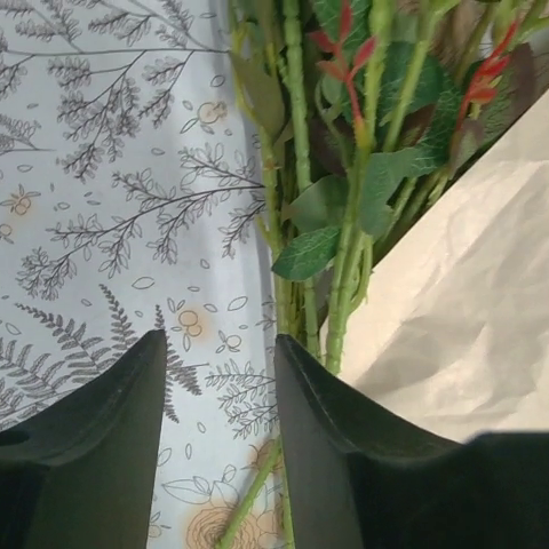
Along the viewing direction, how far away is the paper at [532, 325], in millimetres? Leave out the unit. 206
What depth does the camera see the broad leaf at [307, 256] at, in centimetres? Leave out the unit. 17.9
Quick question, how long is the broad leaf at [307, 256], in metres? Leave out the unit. 0.026
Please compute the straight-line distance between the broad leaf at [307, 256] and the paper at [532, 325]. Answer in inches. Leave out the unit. 4.2
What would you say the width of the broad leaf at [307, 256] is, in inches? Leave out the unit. 0.6
